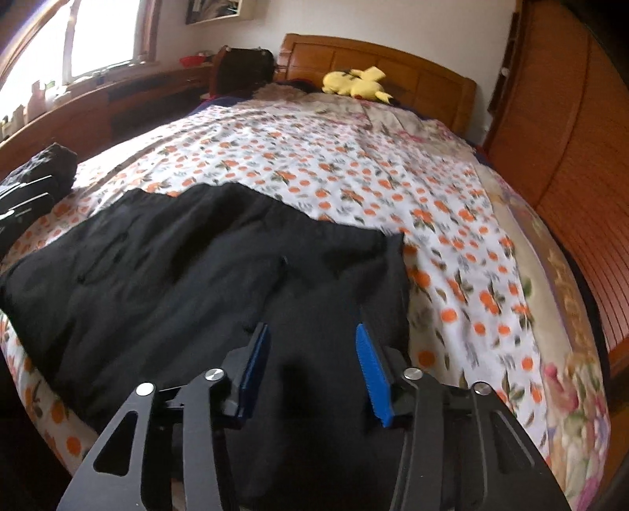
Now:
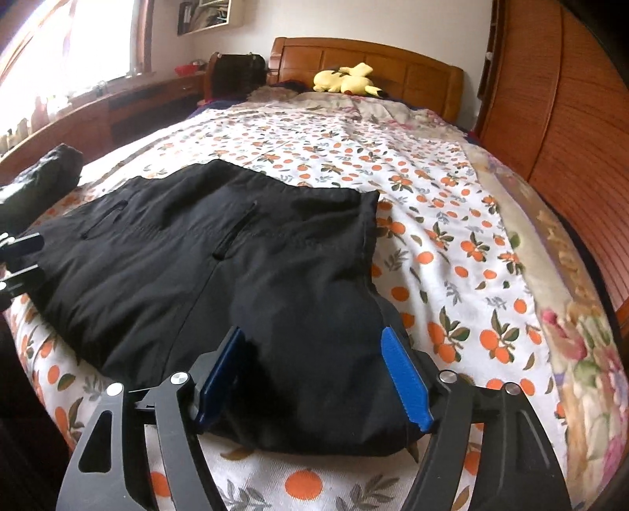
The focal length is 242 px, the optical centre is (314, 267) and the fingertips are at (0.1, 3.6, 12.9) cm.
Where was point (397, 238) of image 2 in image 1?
[423, 292]
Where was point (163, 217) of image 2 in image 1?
[173, 265]
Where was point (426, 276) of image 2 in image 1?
[449, 337]
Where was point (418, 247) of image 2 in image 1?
[442, 303]
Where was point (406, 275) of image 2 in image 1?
[432, 337]
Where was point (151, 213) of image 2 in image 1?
[159, 258]
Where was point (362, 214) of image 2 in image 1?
[391, 264]
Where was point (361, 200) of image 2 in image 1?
[388, 245]
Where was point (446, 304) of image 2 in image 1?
[465, 367]
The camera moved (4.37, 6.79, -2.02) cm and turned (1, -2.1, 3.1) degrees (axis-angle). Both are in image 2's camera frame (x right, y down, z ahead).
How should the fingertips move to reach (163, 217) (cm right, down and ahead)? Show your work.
Match in image 1: (173, 265)
Lens distortion: too large to triangulate
Estimated depth ≈ 24.1 cm
Right of the camera ≈ -17.8 cm
Down from the camera ≈ -5.9 cm
Offset = (right, down, depth) − fingertips = (-17.8, -5.9, 24.1) − (0.1, 3.6, 12.9) = (-17.9, -9.5, 11.2) cm
Between the fingers? no
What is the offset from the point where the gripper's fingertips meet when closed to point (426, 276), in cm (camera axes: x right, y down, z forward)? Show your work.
Match in image 1: (449, 337)
Lens distortion: too large to triangulate
Estimated depth ≈ 25.8 cm
Right of the camera ≈ 12.9 cm
Down from the camera ≈ 1.0 cm
Offset = (right, down, depth) − fingertips = (12.9, 1.0, 25.8) − (0.1, 3.6, 12.9) = (12.8, -2.6, 12.9) cm
Between the fingers? no
